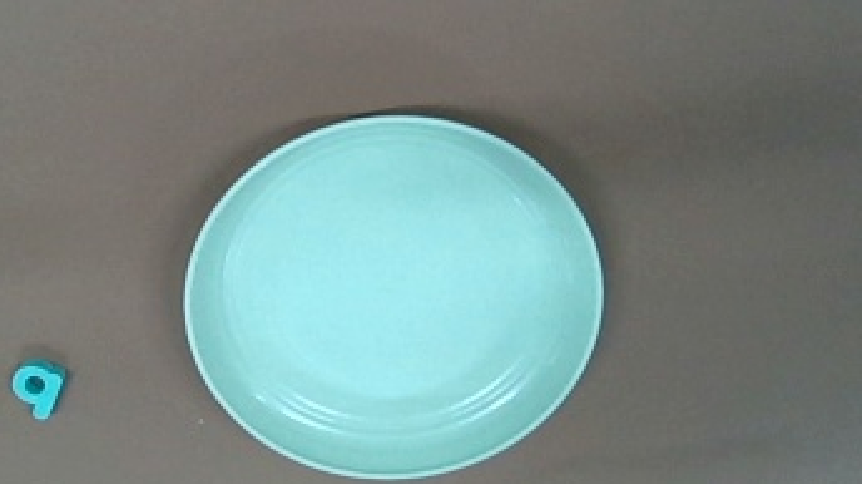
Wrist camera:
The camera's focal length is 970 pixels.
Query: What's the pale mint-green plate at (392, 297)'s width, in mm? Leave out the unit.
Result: 197
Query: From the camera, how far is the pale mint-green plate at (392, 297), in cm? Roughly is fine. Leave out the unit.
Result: 48
